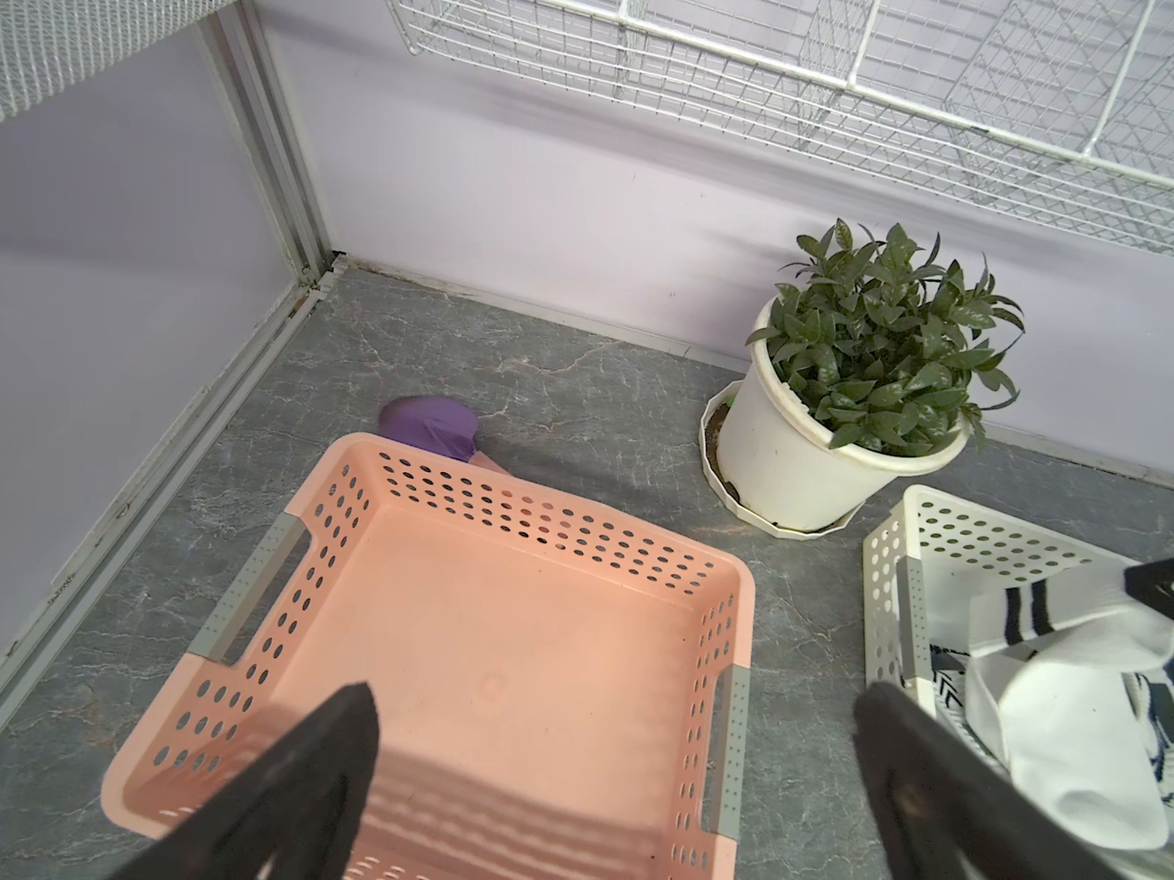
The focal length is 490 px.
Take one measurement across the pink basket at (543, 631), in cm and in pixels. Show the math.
Real span ≈ 29.9 cm
Edge pixels: (207, 623), (744, 740)
Span in the image = sqrt((744 - 207)^2 + (740 - 623)^2) = 550 px
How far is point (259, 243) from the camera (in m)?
0.494
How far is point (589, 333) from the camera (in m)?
0.545
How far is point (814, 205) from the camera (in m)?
0.448
